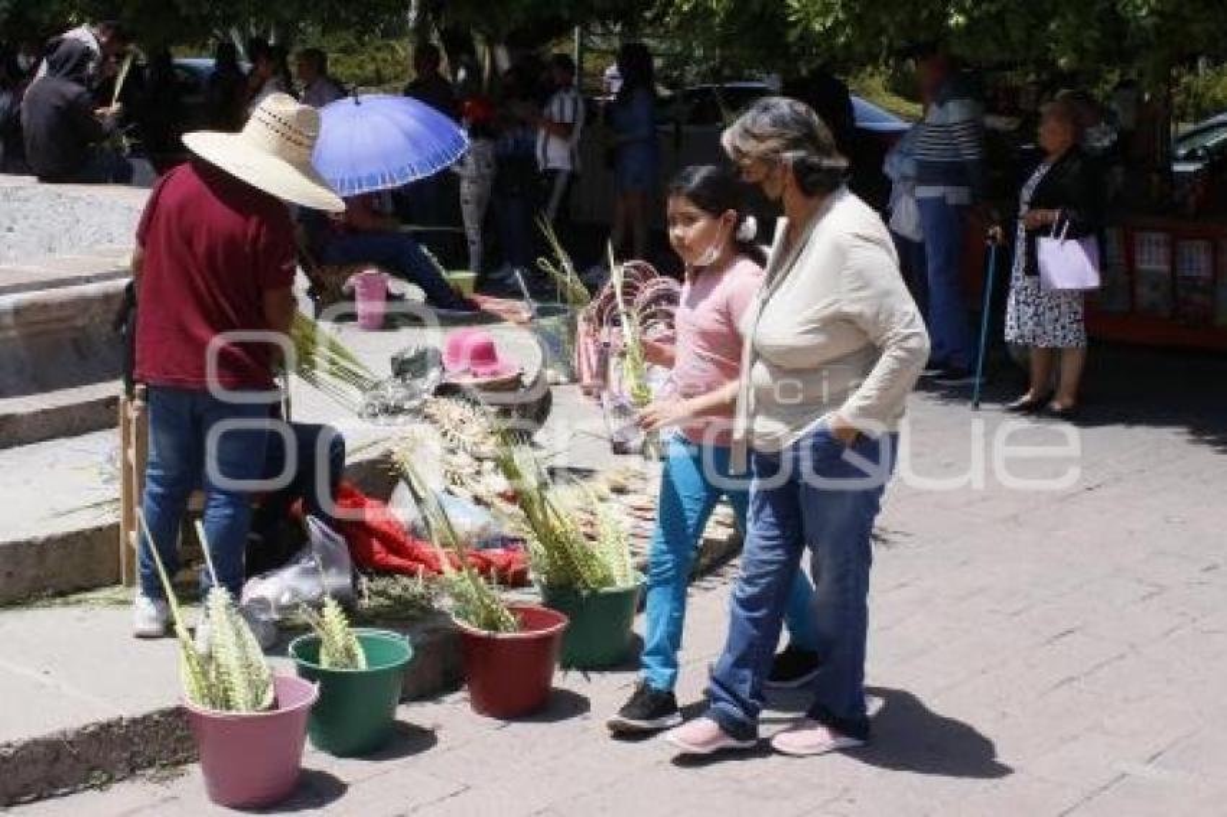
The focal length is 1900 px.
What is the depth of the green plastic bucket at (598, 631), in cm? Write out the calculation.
Edges: (541, 592), (643, 592)
Physical span ≈ 32.6 cm
Span in the image = 643 − 541 = 102 px
Depth = focal length × physical span ÷ span in the image = 1900 × 32.6 ÷ 102 = 607.3 cm
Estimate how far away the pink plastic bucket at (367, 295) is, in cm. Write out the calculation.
Edges: (367, 269), (376, 329)
Physical span ≈ 34.6 cm
Span in the image = √((376 − 367)² + (329 − 269)²) = 61 px
Depth = focal length × physical span ÷ span in the image = 1900 × 34.6 ÷ 61 = 1077.7 cm
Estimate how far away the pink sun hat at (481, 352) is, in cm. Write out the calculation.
Edges: (443, 364), (519, 370)
Physical span ≈ 33.3 cm
Span in the image = √((519 − 443)² + (370 − 364)²) = 76 px
Depth = focal length × physical span ÷ span in the image = 1900 × 33.3 ÷ 76 = 832.5 cm
